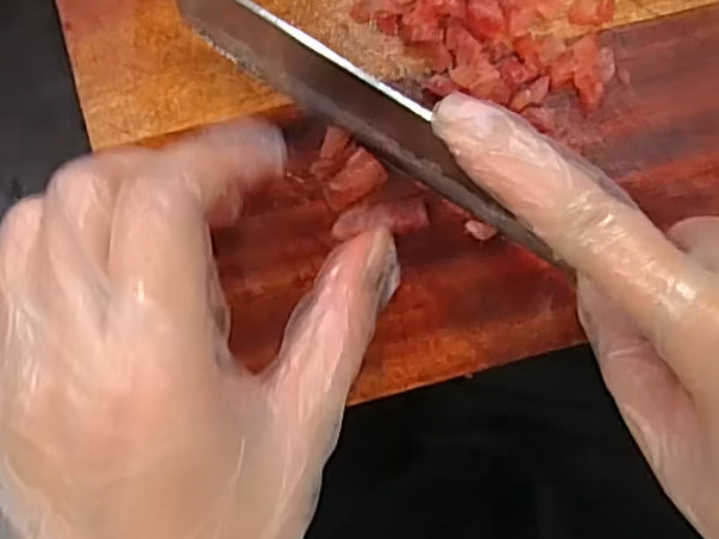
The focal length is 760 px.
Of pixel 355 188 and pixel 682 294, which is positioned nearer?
pixel 682 294

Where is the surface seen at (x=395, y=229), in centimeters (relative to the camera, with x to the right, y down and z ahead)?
(1.1, -1.3, 22.5)

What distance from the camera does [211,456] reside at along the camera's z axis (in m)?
0.178

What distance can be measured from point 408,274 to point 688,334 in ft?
0.297

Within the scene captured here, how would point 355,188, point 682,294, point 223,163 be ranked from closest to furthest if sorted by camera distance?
point 682,294 → point 223,163 → point 355,188

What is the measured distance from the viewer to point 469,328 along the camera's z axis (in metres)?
0.234

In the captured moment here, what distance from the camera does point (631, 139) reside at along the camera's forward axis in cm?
23.3

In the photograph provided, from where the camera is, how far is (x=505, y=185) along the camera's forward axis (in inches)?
6.90

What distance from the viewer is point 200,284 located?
0.576 ft

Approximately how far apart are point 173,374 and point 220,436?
0.80 inches

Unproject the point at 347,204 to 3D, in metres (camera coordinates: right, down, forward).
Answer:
(-0.004, -0.020, 0.228)

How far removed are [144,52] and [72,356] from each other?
10.0 centimetres

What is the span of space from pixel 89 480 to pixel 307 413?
5.3 cm

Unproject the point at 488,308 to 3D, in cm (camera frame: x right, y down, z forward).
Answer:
(4.0, 1.1, 23.3)

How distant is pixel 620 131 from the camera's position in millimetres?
232

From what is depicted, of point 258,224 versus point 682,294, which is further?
point 258,224

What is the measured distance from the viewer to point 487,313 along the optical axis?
0.766ft

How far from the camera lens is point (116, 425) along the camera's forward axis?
16.9 cm

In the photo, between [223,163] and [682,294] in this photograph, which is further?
[223,163]

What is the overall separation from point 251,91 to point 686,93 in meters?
0.137

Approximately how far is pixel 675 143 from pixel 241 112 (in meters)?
0.137

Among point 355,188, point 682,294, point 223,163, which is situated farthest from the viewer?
point 355,188

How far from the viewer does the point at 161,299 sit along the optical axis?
0.169 metres
